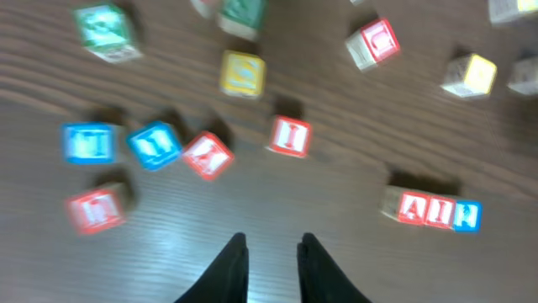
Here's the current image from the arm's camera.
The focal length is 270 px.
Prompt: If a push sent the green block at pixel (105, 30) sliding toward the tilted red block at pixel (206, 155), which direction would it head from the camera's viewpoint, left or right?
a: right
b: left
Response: a

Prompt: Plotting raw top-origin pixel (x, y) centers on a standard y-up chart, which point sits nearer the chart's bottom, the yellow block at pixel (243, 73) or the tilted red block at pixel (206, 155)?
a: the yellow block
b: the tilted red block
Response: a

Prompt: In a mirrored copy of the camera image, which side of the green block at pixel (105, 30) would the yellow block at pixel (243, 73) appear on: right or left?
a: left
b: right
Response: a

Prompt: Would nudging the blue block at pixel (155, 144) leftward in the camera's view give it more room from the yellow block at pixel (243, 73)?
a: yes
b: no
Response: a

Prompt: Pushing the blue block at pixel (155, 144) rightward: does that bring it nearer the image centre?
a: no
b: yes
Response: b

